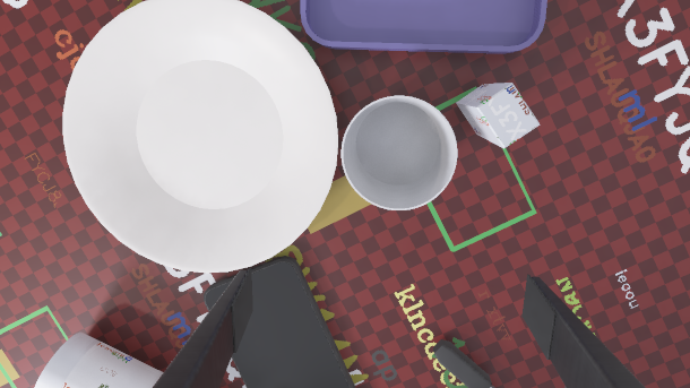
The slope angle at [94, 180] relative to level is 29°.
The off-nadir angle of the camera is 13°.
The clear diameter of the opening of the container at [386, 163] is 0.06 metres.
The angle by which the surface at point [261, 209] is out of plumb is 64°.
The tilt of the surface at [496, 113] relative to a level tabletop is 0°.
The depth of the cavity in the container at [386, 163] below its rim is 0.05 metres.
